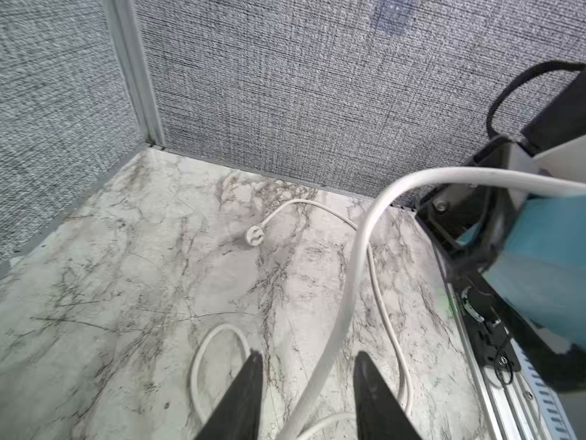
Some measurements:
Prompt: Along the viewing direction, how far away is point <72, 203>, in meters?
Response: Around 0.450 meters.

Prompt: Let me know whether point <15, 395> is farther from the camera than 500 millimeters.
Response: no

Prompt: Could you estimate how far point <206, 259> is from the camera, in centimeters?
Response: The camera is 42.1 centimeters from point <206, 259>.

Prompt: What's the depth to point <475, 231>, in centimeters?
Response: Somewhere near 11.0 centimeters.

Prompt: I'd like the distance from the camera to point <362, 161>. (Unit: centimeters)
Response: Its depth is about 62.6 centimeters.

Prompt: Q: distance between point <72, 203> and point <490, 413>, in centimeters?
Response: That's roughly 73.2 centimeters.

